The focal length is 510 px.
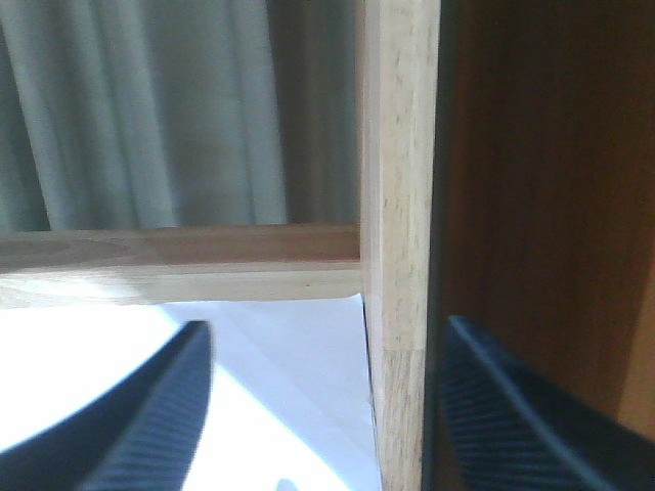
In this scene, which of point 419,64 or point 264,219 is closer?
point 419,64

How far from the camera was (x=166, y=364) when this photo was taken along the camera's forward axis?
9.2 cm

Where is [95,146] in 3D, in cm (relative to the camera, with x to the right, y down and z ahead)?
(-27.0, -9.6, 59.6)

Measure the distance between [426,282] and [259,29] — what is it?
1.383 ft

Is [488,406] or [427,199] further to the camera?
[427,199]

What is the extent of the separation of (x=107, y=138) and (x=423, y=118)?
1.746 feet

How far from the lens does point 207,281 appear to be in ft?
1.21

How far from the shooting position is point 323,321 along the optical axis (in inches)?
13.68

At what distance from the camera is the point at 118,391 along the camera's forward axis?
0.08 m

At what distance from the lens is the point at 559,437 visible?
7.1 centimetres

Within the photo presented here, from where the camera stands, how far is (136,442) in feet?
0.25

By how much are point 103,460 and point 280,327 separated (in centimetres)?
28.6

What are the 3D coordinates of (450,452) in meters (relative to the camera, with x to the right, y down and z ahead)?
(0.059, 0.107, 0.242)

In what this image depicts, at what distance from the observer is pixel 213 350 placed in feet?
1.06

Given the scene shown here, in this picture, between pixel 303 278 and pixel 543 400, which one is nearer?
pixel 543 400

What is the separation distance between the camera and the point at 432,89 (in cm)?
13.9

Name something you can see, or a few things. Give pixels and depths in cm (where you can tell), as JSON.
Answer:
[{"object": "paper", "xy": [287, 347], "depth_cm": 32.8}, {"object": "grey curtain", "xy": [155, 114], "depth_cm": 56.6}, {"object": "back rail", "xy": [174, 262]}]

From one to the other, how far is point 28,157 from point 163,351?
592 millimetres
